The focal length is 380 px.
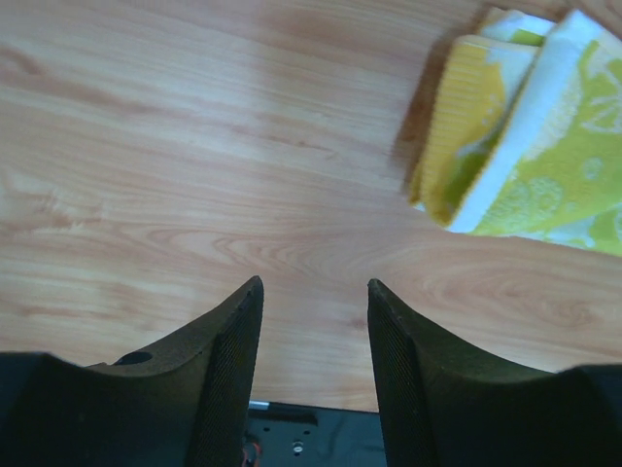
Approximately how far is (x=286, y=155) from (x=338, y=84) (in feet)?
0.167

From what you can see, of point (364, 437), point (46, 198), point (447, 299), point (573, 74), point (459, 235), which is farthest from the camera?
point (364, 437)

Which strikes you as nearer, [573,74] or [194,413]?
[194,413]

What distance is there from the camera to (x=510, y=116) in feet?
0.657

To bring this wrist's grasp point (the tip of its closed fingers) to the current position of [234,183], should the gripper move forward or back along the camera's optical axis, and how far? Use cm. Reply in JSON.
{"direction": "forward", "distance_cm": 8.8}

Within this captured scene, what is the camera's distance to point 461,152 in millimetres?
210

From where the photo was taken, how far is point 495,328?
328 mm

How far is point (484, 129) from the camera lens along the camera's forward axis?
0.206 metres

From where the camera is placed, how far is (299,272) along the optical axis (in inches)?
10.98

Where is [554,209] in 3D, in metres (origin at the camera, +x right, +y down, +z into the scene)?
(0.136, -0.015, 0.216)

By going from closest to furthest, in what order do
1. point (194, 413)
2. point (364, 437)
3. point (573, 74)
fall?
point (194, 413), point (573, 74), point (364, 437)

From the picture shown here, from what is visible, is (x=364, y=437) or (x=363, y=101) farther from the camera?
(x=364, y=437)

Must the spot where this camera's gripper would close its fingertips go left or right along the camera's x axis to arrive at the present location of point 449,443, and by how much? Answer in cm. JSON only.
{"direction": "right", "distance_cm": 2.3}

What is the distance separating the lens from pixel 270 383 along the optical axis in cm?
34.5

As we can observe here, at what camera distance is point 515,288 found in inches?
11.97

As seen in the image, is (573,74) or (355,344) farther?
(355,344)

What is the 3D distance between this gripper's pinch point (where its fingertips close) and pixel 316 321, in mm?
166

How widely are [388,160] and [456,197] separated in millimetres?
50

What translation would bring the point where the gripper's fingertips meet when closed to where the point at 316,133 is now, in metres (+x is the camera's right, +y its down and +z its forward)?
(0.000, -0.081, 0.075)

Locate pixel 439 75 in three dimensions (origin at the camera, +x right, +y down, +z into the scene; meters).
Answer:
(0.069, -0.090, 0.211)

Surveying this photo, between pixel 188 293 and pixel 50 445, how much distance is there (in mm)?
257

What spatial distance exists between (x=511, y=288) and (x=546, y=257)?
36 millimetres

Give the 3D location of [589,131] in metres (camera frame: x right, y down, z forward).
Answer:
(0.152, -0.058, 0.209)

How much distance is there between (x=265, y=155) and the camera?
229 millimetres

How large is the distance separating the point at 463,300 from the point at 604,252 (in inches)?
4.43

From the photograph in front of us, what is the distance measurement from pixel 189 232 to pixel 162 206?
24 mm

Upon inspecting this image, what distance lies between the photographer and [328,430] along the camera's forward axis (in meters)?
0.385
